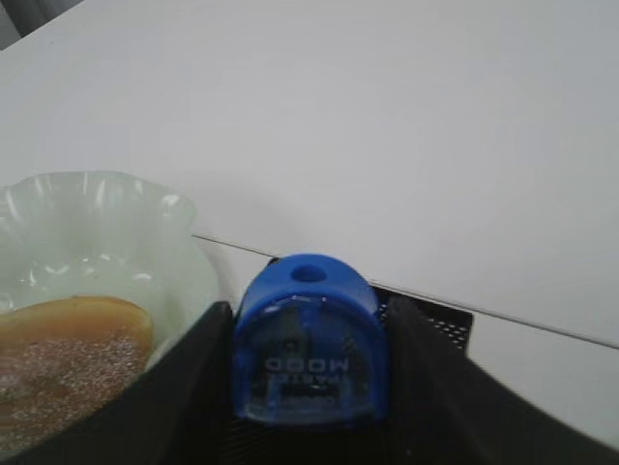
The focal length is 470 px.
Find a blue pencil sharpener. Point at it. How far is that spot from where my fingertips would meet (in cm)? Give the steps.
Where the fingertips would meet: pixel (306, 313), depth ≈ 12.1 cm
Blue pencil sharpener: pixel (310, 367), depth ≈ 10.4 cm
Forward = object depth - fingertip depth = 10.4 - 12.1 = -1.7 cm
Right of the fingertips ≈ 0.1 cm
Down from the fingertips ≈ 0.8 cm
Total distance = √(forward² + right² + down²) = √((-1.7)² + 0.1² + 0.8²) = 1.9 cm
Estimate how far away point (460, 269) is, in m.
0.29
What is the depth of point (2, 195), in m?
0.32
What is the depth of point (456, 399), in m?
0.07
